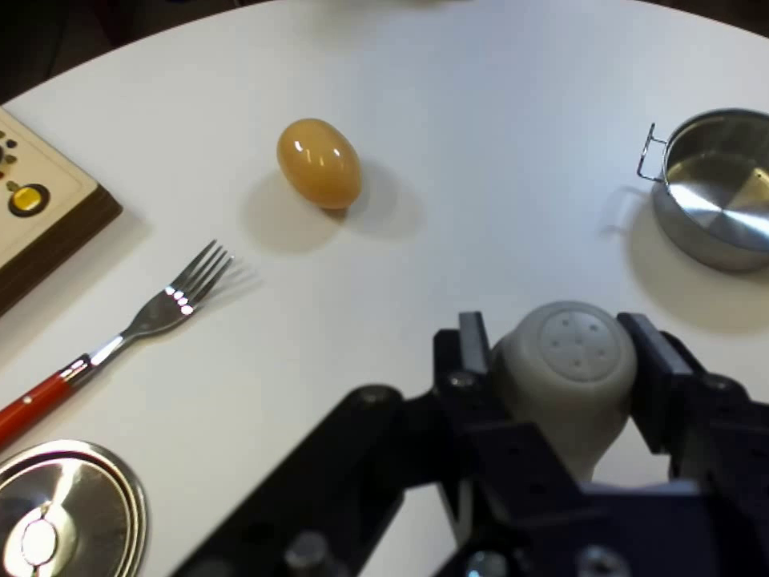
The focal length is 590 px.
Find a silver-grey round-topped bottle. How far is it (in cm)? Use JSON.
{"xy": [569, 388], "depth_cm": 12.7}
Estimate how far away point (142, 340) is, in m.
0.33
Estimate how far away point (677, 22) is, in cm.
44.1
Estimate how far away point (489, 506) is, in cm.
9.3
